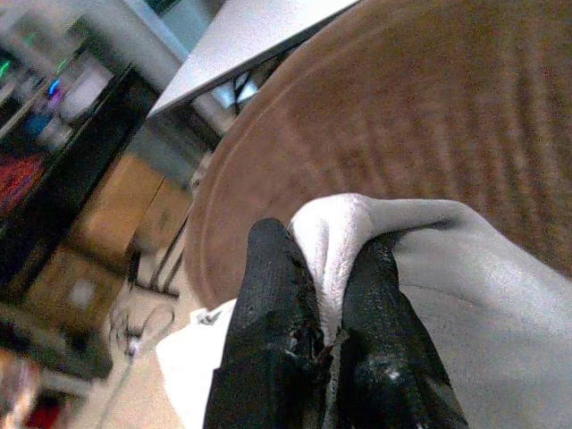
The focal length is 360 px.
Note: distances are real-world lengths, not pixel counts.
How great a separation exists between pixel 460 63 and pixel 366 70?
0.112 meters

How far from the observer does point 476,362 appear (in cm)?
8.9

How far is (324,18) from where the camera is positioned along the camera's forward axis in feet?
1.796

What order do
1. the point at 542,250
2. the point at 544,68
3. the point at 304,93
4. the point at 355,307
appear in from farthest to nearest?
the point at 304,93 → the point at 542,250 → the point at 544,68 → the point at 355,307

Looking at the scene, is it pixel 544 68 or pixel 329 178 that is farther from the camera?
pixel 329 178

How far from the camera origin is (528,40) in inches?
13.17

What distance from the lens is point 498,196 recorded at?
16.41 inches

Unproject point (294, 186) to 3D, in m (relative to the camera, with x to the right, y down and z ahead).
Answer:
(0.011, -0.039, 0.563)

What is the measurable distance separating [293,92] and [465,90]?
232 mm

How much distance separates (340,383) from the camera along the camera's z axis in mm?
61

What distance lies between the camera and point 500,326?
97 mm

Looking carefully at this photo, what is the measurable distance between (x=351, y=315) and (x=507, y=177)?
41.0cm

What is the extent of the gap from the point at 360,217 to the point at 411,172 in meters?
0.420

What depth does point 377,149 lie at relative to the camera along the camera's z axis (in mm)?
480

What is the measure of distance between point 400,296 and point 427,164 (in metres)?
0.422

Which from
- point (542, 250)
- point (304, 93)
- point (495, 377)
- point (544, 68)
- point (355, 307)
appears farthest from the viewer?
point (304, 93)

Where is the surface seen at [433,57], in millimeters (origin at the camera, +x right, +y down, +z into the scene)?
(161, -170, 397)

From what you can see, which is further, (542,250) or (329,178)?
(329,178)

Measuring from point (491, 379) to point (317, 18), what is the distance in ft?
1.926

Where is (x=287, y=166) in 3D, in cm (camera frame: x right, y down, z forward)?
(0.0, -6.9, 55.5)

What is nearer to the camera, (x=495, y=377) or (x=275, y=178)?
(x=495, y=377)

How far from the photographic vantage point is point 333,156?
20.50 inches

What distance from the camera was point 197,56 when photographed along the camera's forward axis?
91.0 centimetres
